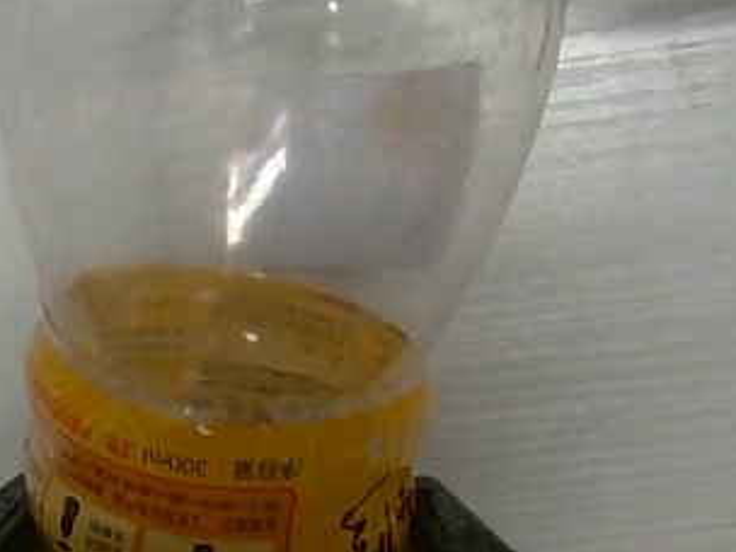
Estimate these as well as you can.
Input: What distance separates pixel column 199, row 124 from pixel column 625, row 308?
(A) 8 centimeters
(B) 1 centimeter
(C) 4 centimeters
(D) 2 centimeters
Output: (A)
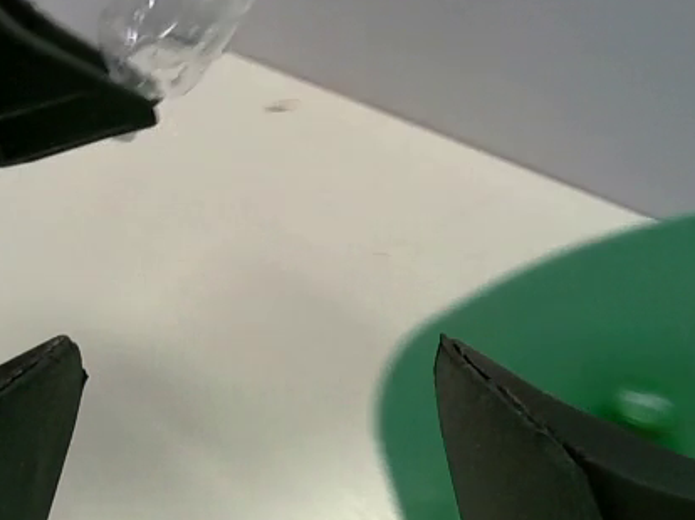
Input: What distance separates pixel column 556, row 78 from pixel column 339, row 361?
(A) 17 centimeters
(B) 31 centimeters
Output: (B)
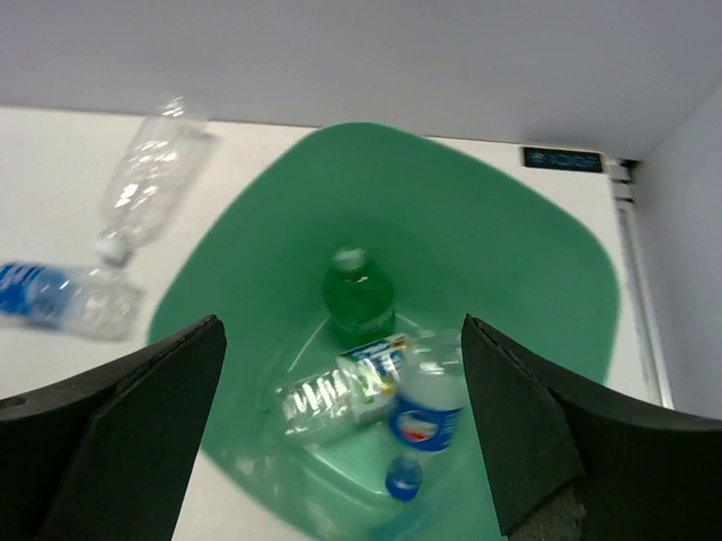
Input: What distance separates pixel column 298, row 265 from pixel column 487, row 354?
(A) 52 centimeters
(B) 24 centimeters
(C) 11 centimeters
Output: (B)
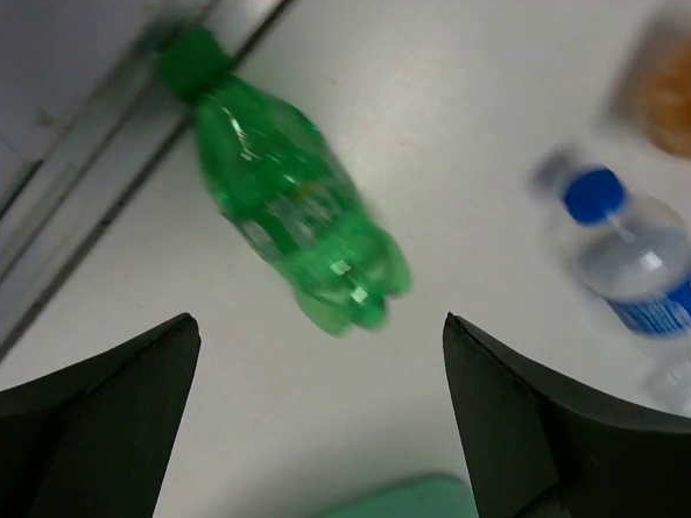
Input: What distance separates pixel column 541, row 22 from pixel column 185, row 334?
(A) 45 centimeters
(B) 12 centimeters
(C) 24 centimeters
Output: (C)
